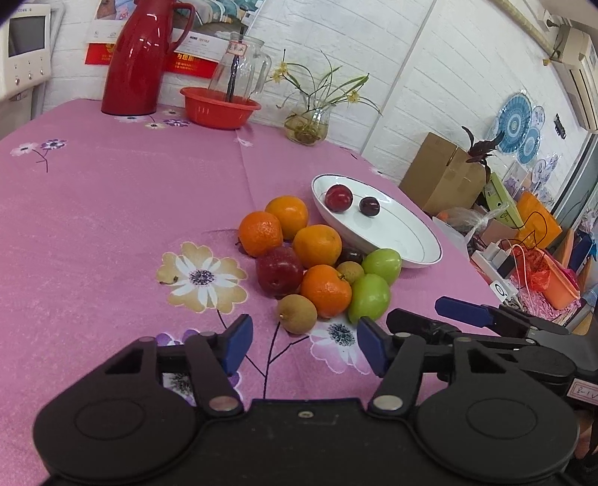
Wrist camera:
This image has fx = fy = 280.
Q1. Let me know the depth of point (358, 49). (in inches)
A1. around 23.2 inches

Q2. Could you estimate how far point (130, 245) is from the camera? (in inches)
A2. around 7.7 inches

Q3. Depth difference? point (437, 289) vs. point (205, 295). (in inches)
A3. around 5.5 inches

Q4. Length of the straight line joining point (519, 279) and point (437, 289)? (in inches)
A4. around 25.8 inches

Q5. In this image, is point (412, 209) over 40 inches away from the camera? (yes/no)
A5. no

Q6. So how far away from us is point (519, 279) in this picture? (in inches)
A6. around 28.2 inches

